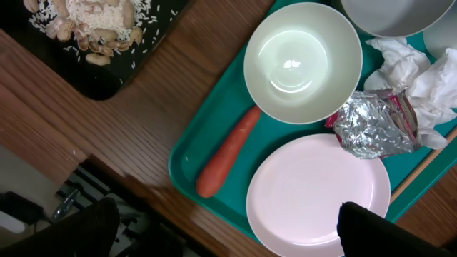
Turning the camera which way, left or right, would fail to move the creased silver foil wrapper toward the centre of the frame? -> left
From the camera's view, which side of the gripper, left or right, is opposite the side the creased silver foil wrapper is on? -> left
